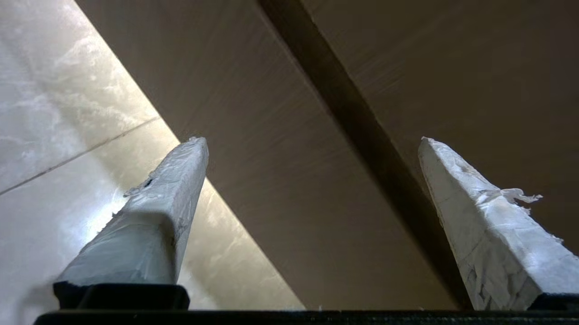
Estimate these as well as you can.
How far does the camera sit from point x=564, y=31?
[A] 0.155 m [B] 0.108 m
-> B
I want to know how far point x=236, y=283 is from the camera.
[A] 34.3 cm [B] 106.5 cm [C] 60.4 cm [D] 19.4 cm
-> C
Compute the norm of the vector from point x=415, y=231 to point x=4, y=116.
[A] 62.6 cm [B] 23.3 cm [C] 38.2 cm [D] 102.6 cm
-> A
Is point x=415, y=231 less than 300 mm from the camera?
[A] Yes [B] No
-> A
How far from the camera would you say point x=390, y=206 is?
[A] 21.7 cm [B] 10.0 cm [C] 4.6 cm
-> A
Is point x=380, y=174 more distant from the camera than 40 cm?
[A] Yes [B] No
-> B
